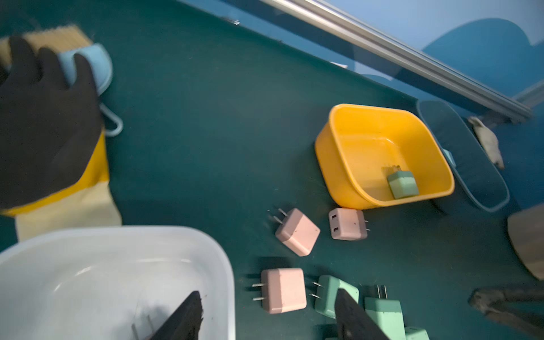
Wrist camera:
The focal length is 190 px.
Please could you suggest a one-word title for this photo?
Sorting
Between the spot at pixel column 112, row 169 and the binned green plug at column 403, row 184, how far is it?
425 mm
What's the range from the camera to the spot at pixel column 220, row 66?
322 mm
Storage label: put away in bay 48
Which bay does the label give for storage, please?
Bay 48
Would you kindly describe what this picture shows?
Pink and green plugs are scattered on a dark teal surface near a white tray, a yellow container and a black and yellow glove.
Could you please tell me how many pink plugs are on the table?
There are three pink plugs on the table.
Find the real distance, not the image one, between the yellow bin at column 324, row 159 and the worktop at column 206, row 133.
178 mm
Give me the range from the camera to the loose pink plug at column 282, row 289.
202 mm
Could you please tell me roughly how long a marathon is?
A marathon is about 42.2 kilometres long.
